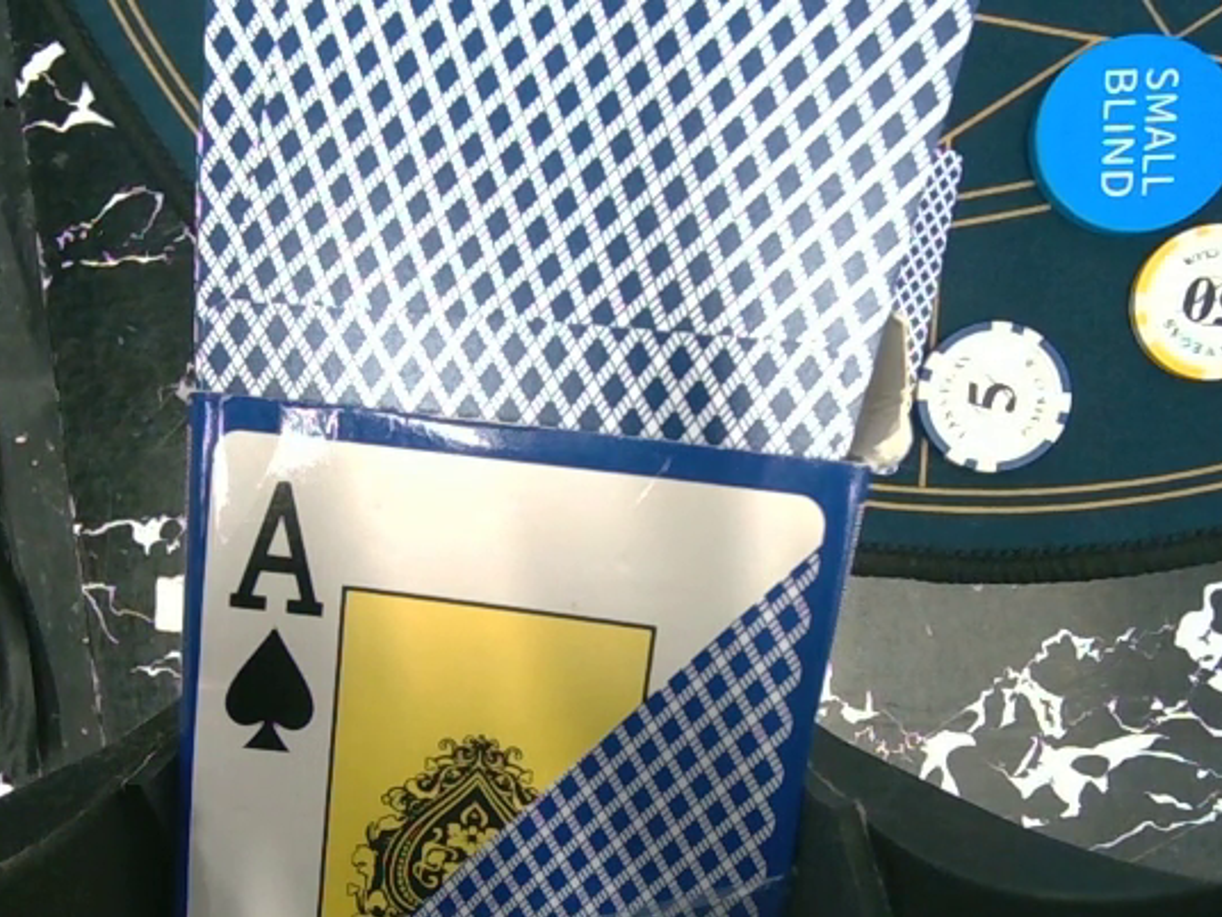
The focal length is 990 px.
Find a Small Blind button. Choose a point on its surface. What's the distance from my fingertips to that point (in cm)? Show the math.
Where the fingertips would meet: at (479, 684), depth ≈ 14.9 cm
Small Blind button: at (1166, 126), depth ≈ 25.1 cm
Forward = object depth − fingertip depth = 25.1 − 14.9 = 10.2 cm
Right of the fingertips ≈ 17.5 cm
Down from the fingertips ≈ -13.0 cm
Distance = √(forward² + right² + down²) = √(10.2² + 17.5² + (-13.0)²) = 24.1 cm
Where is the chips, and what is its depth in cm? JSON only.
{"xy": [1214, 299], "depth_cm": 25.5}
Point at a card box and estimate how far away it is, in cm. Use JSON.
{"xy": [504, 687], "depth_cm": 9.6}
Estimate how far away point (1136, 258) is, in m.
0.257
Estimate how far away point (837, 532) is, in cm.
9.1
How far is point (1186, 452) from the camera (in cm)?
26.0
